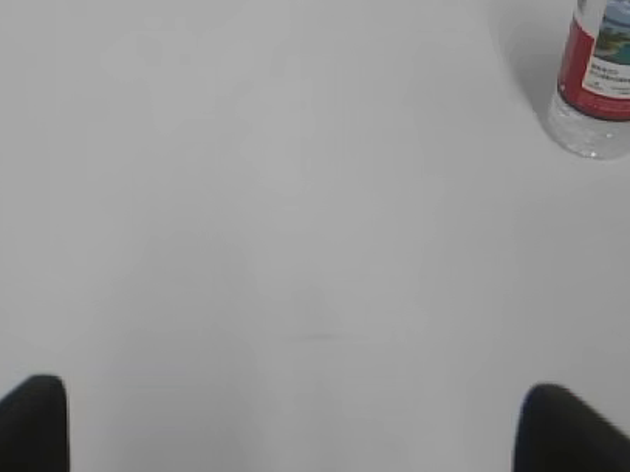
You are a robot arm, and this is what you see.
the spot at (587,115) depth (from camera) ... 463 mm.
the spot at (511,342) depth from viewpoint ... 403 mm.
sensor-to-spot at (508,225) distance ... 456 mm.
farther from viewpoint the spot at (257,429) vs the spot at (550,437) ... The spot at (257,429).
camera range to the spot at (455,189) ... 477 mm.
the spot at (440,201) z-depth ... 471 mm.
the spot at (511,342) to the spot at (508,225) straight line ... 82 mm.
